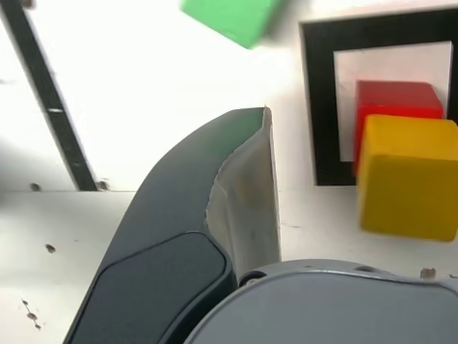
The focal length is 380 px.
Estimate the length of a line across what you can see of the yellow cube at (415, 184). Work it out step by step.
Actual size ≈ 5.2 cm
Edge pixels: (409, 236), (423, 119)
Size in pixels = sqrt((423 - 409)^2 + (236 - 119)^2) = 118 px
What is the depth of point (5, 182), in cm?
31.0
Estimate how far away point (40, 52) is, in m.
0.25
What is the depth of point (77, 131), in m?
0.27
